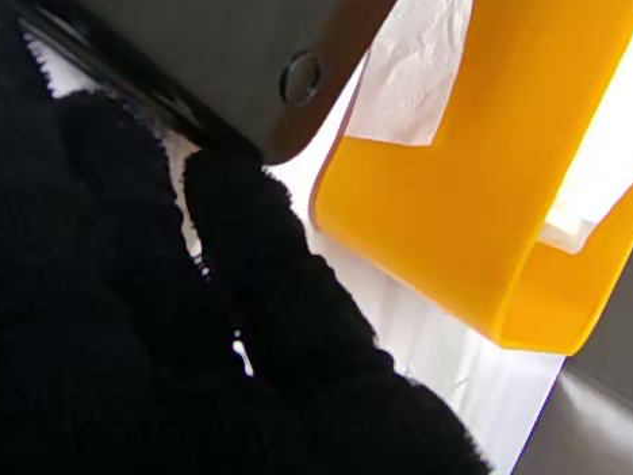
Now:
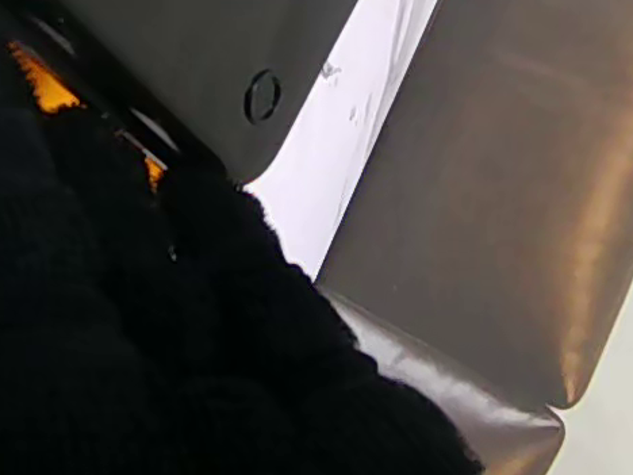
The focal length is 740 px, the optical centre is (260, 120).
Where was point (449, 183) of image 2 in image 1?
out of view
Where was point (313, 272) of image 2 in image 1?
[563, 354]
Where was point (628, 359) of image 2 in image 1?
out of view
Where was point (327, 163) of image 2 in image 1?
hidden
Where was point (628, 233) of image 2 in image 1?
out of view
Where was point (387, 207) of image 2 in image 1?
out of view
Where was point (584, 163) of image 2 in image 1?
out of view
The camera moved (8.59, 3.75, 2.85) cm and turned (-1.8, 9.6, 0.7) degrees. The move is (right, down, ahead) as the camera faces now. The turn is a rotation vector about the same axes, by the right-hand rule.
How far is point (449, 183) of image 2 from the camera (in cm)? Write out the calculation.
Match in image 1: out of view, so can't triangulate
Depth ≈ 49.0 cm
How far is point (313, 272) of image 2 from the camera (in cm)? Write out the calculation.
Match in image 1: (563, 354)
Lens distortion: small
Corrected for the turn = (563, 354) rotated by (1.8, -9.6, -0.7) degrees = (427, 315)
Parallax in x = 427 - 313 = 114 px
Pixels from centre = 427 - 260 = 167 px
Depth = (focal length × move right - pixels from centre × move ahead) / parallax = (740 × 8.59 - 167 × 2.85) / 114 = (6356.6 - 475.95) / 114 = 5880.65 / 114 = 51.6 cm
